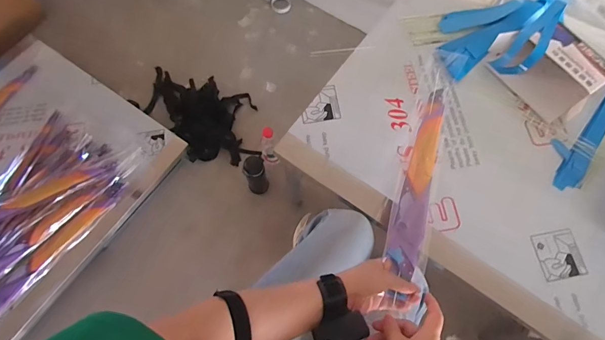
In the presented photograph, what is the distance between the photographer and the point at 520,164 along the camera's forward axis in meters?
0.771

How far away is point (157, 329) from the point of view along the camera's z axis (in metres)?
0.401

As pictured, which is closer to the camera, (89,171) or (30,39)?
(89,171)

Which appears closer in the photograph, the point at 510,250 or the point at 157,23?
the point at 510,250

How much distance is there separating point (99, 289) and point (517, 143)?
3.830 ft

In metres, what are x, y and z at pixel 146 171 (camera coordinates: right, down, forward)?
(-0.492, 0.004, 1.135)

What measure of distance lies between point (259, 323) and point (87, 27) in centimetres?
144.3

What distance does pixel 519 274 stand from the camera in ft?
2.346

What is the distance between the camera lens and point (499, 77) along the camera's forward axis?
2.789 ft

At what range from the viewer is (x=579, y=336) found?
66.1 centimetres

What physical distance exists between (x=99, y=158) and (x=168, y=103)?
0.316 m

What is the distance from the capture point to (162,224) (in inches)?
44.55

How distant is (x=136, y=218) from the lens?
3.708ft

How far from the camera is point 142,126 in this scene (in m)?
1.157

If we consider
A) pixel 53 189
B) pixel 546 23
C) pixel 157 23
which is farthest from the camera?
pixel 157 23

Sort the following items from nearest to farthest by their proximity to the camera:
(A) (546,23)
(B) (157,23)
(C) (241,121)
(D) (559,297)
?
(D) (559,297) → (A) (546,23) → (C) (241,121) → (B) (157,23)

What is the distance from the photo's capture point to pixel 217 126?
1.285 meters

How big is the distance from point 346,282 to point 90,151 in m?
0.981

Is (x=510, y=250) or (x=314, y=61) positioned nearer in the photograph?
(x=510, y=250)

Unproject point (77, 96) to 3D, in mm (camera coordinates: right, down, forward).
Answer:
(-758, -250, 1209)

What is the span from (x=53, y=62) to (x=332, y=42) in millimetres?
1034

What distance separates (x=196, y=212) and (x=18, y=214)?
0.484m

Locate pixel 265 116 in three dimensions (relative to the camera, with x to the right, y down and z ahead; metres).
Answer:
(-0.133, -0.194, 1.297)
